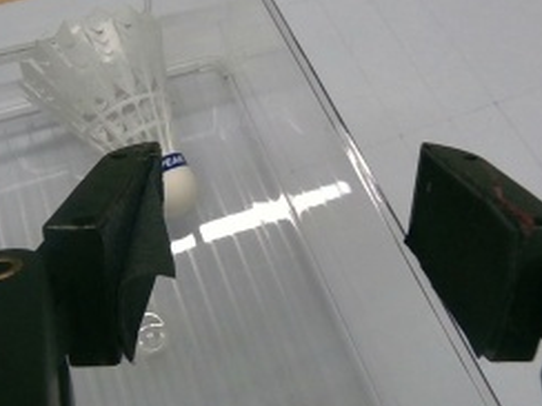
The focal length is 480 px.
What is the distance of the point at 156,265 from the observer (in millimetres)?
98

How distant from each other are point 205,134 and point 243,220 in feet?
0.160

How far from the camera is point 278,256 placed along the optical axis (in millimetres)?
212

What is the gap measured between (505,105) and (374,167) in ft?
0.287

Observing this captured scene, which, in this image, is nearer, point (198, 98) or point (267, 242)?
point (267, 242)

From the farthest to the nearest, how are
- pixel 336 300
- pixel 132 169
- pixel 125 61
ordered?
pixel 336 300 > pixel 125 61 > pixel 132 169

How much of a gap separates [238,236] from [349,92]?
0.100m

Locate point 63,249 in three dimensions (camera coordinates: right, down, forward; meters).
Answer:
(-0.033, 0.007, 0.076)

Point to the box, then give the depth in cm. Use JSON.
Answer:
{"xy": [265, 333], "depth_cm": 19.7}

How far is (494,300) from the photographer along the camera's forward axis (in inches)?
3.29

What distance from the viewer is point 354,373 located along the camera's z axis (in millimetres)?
193

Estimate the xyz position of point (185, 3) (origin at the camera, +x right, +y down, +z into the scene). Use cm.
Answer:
(-4.8, -11.1, 26.9)

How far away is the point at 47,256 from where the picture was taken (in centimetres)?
7.6

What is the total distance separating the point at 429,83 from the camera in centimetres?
26.2

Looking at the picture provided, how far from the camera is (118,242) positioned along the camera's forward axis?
84 mm

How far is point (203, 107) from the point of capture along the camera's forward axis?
241 millimetres

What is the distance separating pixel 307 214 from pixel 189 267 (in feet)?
0.191

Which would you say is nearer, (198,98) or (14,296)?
(14,296)
